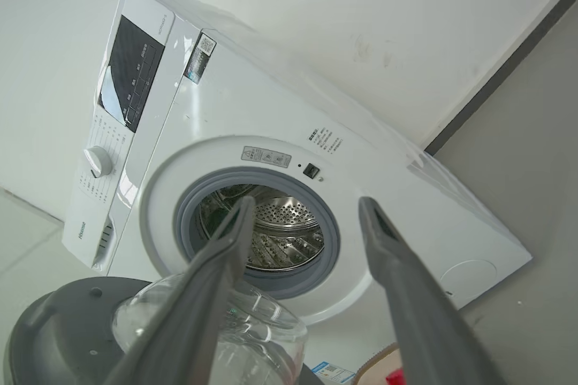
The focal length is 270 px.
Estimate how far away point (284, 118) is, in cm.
40.4
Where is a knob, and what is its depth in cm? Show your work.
Pixel: (97, 156)
Edge pixels: (94, 146), (104, 175)
Apparent size = sqrt((104 - 94)^2 + (175 - 146)^2) = 31 px
Real size: about 5.3 cm
Distance = focal length * real size / apparent size = 270 * 5.3 / 31 = 46.2 cm
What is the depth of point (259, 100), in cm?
39.4
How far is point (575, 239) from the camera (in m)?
0.482
